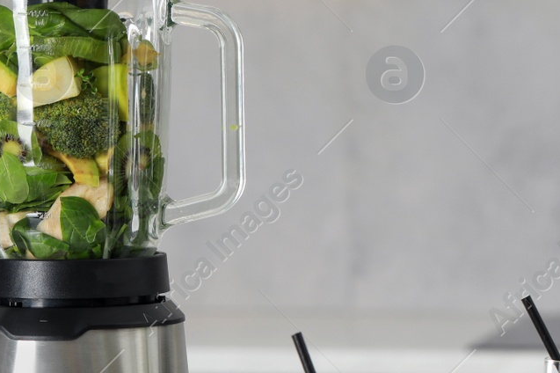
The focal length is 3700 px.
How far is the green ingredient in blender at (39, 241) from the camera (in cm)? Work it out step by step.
Edge pixels: (12, 227), (65, 258)
Real span ≈ 3.7 cm
Apparent span = √((65 - 12)² + (258 - 227)²) = 61 px
Distance = focal length · real span / apparent span = 3700 · 3.7 / 61 = 224.4 cm
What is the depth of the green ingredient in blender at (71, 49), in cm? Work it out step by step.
Edge pixels: (30, 40), (123, 52)
Real span ≈ 5.6 cm
Apparent span = √((123 - 30)² + (52 - 40)²) = 94 px
Distance = focal length · real span / apparent span = 3700 · 5.6 / 94 = 220.4 cm
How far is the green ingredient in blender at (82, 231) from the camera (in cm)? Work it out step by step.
Edge pixels: (80, 197), (80, 258)
Real span ≈ 3.7 cm
Apparent span = 258 - 197 = 61 px
Distance = focal length · real span / apparent span = 3700 · 3.7 / 61 = 224.4 cm
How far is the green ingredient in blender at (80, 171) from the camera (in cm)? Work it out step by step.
Edge pixels: (53, 153), (96, 163)
Real span ≈ 2.7 cm
Apparent span = √((96 - 53)² + (163 - 153)²) = 44 px
Distance = focal length · real span / apparent span = 3700 · 2.7 / 44 = 227.0 cm
